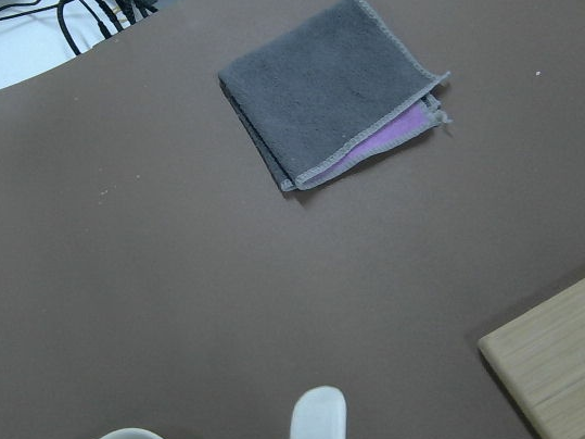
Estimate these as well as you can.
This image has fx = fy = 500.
How far is it from the surface at (75,374) over to the surface at (283,338)? approximately 5.4 inches
What's the camera depth reading for the surface at (107,195)? approximately 14.4 inches
how about the surface at (283,338), is it farther than 8.1 inches from the camera
Reply YES or NO. YES
What's the distance from my viewpoint to the surface at (109,324)? approximately 12.9 inches
Tell me the distance from the viewpoint to the surface at (88,342). approximately 12.8 inches
If I'm looking through this camera, how far away is the surface at (431,394)? approximately 11.3 inches
